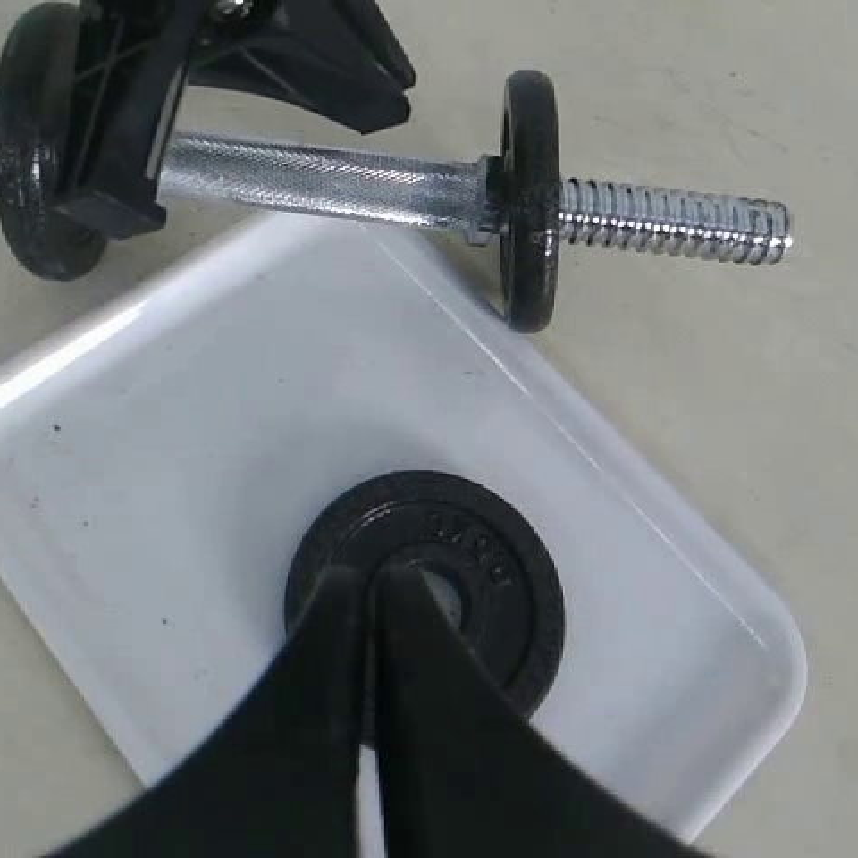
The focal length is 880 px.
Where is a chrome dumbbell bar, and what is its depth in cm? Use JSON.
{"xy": [319, 176], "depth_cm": 29.7}
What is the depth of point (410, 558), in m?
0.293
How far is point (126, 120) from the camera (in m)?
0.215
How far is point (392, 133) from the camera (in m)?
0.383
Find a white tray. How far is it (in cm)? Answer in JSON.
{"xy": [176, 467], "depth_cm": 30.6}
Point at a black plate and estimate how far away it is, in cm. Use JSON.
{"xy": [515, 599], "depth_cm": 29.1}
